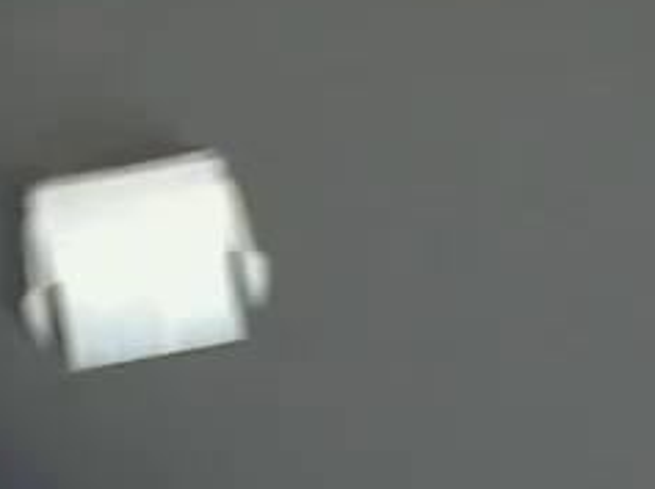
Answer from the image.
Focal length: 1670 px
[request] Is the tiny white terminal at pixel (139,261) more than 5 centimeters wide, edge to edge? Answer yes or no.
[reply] no
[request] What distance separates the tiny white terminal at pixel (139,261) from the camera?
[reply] I'd say 21.2 centimeters.
